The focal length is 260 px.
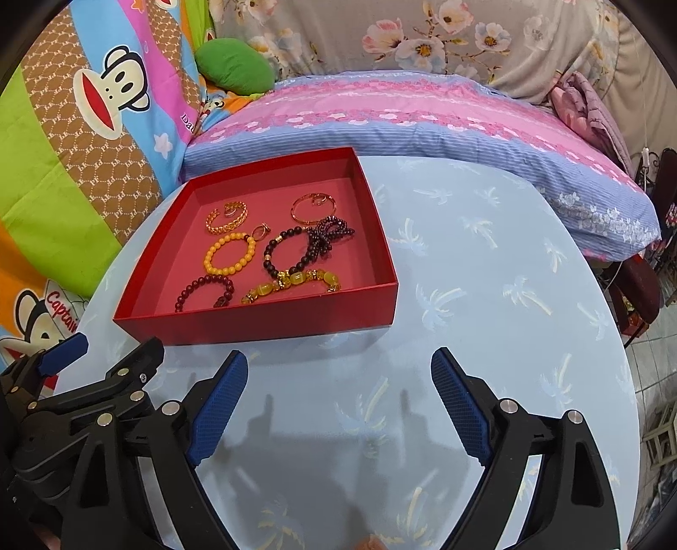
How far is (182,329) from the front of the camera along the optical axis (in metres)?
0.179

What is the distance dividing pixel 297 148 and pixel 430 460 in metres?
0.497

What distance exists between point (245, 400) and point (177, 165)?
0.517 meters

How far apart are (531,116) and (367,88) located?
598 millimetres

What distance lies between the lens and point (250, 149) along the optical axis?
0.443 meters

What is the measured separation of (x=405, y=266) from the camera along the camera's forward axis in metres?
0.236

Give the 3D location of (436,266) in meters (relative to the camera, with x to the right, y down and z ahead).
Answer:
(0.090, -0.017, 0.233)

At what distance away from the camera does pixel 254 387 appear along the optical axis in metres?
0.178

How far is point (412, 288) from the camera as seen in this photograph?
22.0 centimetres

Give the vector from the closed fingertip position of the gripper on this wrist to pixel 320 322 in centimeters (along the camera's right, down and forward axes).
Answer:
(-1.5, -1.0, 5.6)

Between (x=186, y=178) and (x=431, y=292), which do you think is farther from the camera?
(x=186, y=178)

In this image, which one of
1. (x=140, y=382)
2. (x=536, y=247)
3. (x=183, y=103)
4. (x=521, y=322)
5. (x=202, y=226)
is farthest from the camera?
(x=183, y=103)

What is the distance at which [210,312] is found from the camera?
0.535 feet

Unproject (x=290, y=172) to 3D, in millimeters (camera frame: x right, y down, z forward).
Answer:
(-67, -153, 332)

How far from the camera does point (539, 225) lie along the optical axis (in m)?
0.259

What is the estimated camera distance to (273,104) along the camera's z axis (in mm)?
618

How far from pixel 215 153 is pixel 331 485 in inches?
22.55

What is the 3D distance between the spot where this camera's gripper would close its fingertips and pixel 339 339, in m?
0.068

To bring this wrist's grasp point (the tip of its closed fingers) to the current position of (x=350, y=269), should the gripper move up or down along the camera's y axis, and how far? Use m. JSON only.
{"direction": "up", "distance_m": 0.051}

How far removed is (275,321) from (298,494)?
0.399ft

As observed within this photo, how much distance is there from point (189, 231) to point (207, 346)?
0.627 ft

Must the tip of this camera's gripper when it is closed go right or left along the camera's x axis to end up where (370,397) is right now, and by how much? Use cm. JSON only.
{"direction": "right", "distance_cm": 2.0}

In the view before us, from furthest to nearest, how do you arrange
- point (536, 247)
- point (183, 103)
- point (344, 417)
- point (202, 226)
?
point (183, 103), point (202, 226), point (536, 247), point (344, 417)

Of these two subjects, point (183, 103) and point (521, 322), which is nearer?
point (521, 322)

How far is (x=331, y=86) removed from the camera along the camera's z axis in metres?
0.743

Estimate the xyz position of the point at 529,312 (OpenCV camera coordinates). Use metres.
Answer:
(0.170, 0.024, 0.189)

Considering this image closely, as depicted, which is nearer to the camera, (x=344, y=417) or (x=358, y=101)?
(x=344, y=417)
